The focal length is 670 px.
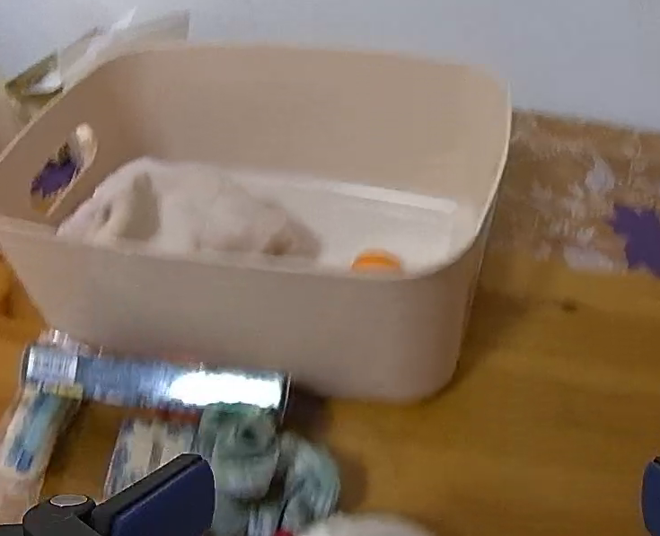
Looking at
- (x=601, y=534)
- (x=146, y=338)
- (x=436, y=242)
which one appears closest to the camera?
(x=601, y=534)

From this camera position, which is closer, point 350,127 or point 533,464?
point 533,464

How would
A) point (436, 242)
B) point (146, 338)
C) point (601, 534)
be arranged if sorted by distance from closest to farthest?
point (601, 534) → point (146, 338) → point (436, 242)

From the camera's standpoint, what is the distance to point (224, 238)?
355 mm

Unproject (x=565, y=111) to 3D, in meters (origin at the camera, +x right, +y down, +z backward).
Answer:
(0.195, -0.135, -0.531)

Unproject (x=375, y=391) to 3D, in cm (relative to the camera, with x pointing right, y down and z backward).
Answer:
(2.2, 6.1, -32.7)

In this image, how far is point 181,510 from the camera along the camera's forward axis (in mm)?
110

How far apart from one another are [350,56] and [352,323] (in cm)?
19.2

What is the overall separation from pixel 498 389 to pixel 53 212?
288 millimetres

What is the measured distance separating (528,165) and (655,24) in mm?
156

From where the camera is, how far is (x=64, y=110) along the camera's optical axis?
39.5cm

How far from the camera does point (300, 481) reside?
28.2 centimetres

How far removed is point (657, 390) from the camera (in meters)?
0.33

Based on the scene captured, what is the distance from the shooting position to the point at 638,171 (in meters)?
0.47

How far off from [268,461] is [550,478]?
0.14 m

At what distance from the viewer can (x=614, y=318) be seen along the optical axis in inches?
14.66

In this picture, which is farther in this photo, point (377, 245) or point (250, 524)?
point (377, 245)

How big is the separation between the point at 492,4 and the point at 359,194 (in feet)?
0.62

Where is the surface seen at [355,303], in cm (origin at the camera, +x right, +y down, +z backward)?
(1.0, 1.4, -27.6)

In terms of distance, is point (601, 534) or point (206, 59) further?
point (206, 59)

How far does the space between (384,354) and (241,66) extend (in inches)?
8.99

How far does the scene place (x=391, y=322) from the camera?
28.3 cm

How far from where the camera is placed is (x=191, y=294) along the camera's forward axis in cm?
29.4
